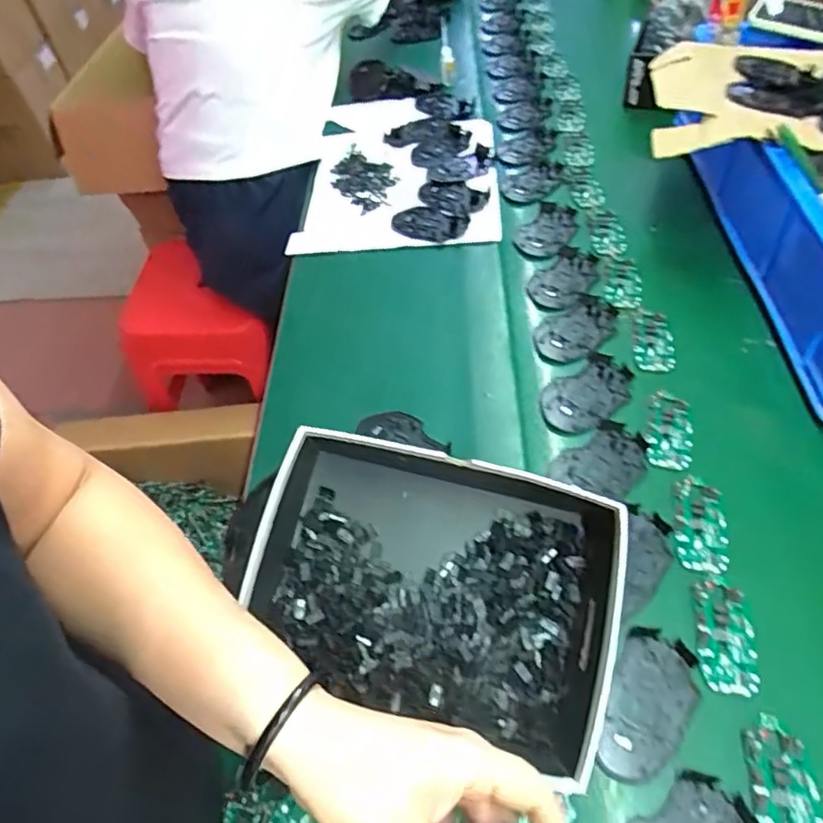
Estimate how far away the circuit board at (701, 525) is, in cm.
57.5
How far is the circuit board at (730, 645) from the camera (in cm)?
51.2
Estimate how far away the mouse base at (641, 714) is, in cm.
48.6
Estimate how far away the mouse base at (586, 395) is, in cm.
66.9
